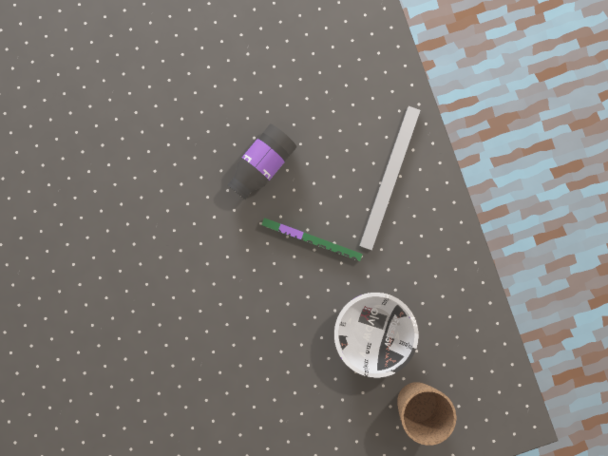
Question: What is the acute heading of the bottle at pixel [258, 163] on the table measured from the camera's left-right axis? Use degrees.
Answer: About 51°.

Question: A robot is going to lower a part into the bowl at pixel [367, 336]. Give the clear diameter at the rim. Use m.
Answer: About 0.093 m.

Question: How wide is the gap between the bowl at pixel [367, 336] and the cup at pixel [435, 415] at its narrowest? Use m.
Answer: About 0.027 m.

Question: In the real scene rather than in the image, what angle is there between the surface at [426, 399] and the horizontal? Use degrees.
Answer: About 0°.

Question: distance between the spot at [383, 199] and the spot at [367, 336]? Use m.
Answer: About 0.179 m.

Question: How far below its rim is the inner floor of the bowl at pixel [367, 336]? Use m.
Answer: About 0.045 m.

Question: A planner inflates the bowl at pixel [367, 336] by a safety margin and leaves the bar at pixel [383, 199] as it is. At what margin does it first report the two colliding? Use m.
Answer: About 0.059 m.

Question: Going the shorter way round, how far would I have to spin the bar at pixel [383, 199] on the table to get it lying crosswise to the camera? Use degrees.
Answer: About 70°.

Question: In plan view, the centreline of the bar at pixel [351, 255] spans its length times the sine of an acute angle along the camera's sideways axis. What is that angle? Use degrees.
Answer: About 65°.

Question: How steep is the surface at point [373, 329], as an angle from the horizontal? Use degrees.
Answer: About 0°.

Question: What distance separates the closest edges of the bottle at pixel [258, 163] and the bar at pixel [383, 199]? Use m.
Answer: About 0.120 m.

